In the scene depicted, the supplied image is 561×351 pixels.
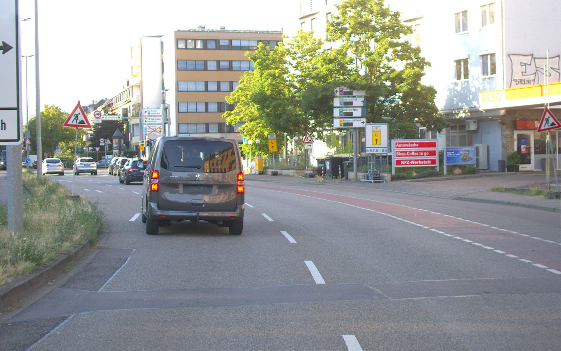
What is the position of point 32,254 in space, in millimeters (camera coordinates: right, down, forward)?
(-2944, 982, 11965)

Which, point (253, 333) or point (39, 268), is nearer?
point (253, 333)

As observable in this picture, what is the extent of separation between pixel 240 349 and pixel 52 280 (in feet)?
15.5

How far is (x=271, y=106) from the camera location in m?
70.2

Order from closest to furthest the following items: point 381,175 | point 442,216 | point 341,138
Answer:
point 442,216
point 381,175
point 341,138

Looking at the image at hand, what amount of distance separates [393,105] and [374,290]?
150 ft

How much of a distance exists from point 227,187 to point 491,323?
380 inches

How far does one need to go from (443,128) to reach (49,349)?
56.3 metres

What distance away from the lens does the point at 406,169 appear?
5223cm

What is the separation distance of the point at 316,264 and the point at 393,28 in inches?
1746

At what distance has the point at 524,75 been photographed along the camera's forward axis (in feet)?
178

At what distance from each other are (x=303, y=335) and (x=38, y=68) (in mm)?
5664

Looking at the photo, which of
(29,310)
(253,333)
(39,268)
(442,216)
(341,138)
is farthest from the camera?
(341,138)

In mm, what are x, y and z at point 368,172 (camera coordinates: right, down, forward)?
(5000, 47, 56039)

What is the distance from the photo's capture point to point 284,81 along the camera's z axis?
223 ft

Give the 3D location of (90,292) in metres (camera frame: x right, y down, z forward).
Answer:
(-2.03, 1.29, 10.81)

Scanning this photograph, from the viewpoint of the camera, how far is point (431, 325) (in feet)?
29.6

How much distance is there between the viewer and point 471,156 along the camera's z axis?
53604 mm

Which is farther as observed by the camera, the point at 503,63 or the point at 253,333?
the point at 503,63

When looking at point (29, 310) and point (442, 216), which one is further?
point (442, 216)

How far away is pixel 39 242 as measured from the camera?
13574 millimetres

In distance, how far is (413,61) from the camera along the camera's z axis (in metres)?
65.7

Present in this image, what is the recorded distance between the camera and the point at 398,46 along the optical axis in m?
67.8
